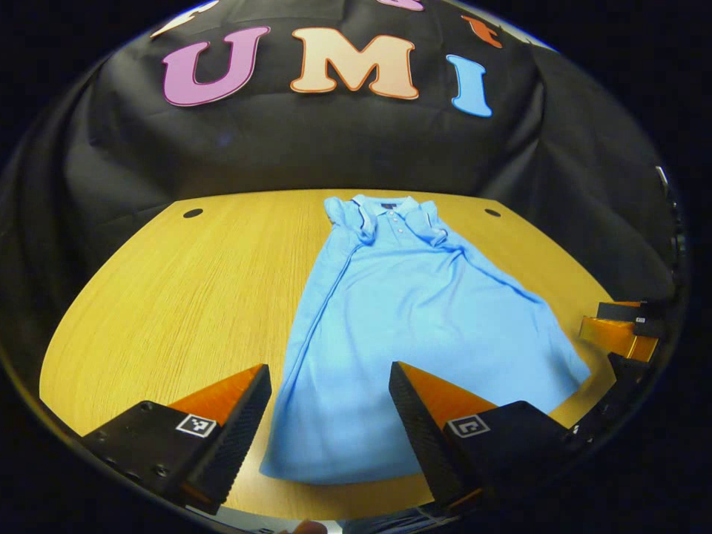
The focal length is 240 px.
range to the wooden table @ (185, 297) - 24.2 centimeters
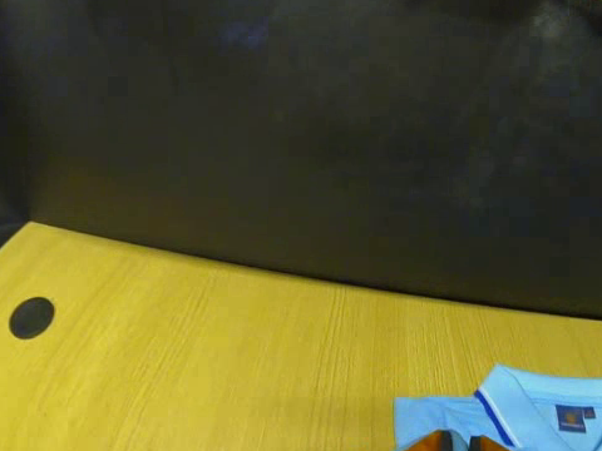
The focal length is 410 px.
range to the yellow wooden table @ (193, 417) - 23.2 centimeters
